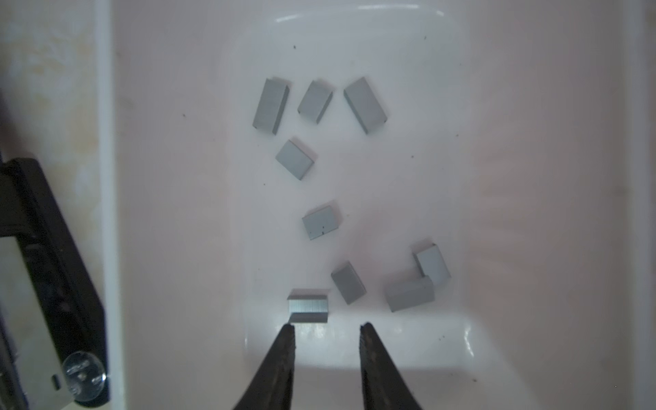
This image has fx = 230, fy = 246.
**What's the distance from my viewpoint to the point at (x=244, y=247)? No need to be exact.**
14 cm

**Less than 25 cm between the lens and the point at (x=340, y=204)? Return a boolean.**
True

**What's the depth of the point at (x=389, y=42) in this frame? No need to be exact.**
13 cm

